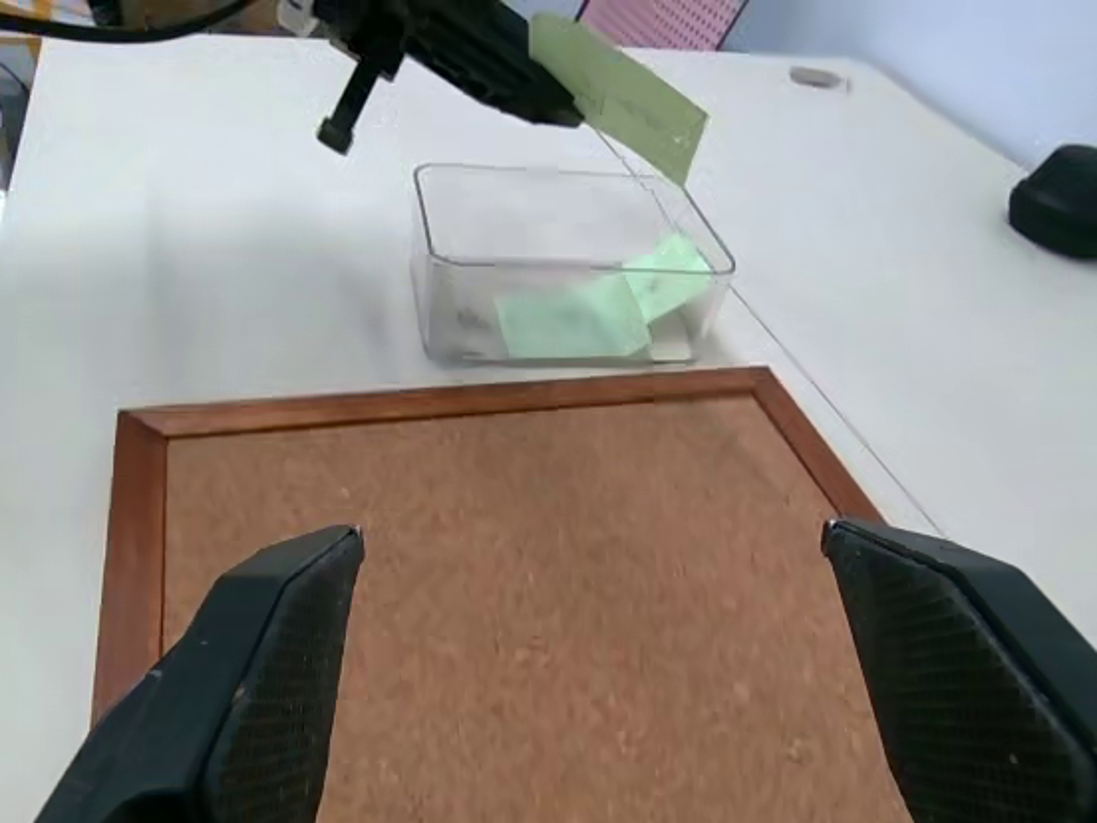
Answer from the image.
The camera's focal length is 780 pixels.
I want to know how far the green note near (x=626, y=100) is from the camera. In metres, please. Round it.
0.28 metres.
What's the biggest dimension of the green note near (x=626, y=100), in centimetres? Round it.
7 centimetres.
